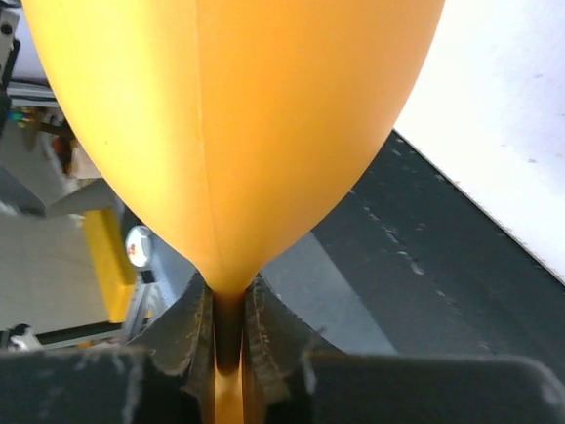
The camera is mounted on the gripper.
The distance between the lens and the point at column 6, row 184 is 19.3 centimetres.
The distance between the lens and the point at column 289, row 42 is 7.0 centimetres.
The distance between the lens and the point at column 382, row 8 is 7.5 centimetres.
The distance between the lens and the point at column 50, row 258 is 255.2 centimetres.
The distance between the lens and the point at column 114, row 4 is 6.5 centimetres.
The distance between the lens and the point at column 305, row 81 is 7.5 centimetres.
